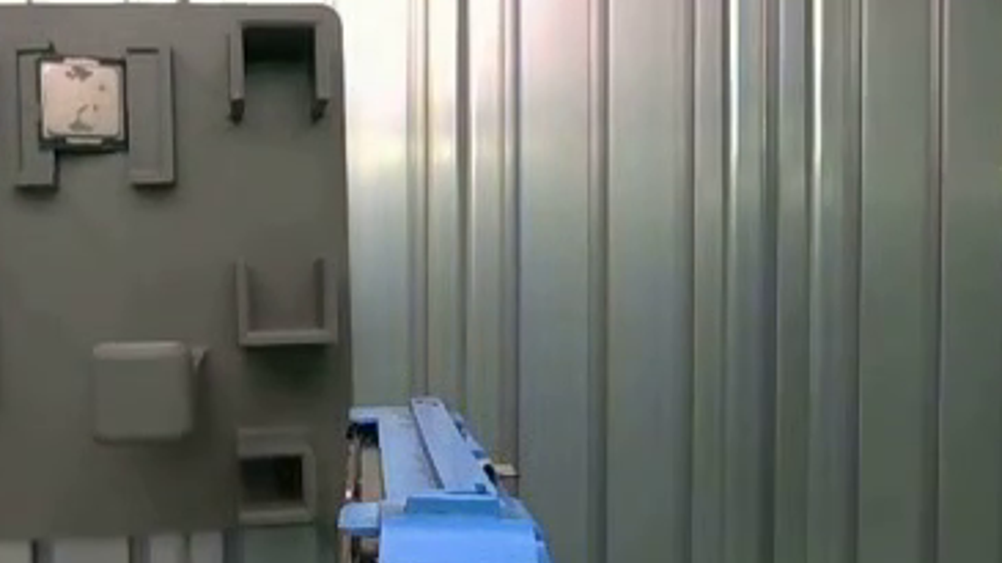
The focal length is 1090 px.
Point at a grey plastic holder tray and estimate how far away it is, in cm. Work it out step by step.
Position in the image: (89, 204)
Opposite edges: (84, 8), (93, 538)
Size in the image = √((93 − 84)² + (538 − 8)²) = 530 px
Physical size ≈ 21.8 cm
Distance = focal length × physical size / size in the image = 1090 × 21.8 / 530 = 44.8 cm
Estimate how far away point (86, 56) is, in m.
0.44
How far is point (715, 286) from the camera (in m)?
0.48
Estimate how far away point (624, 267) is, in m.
0.48
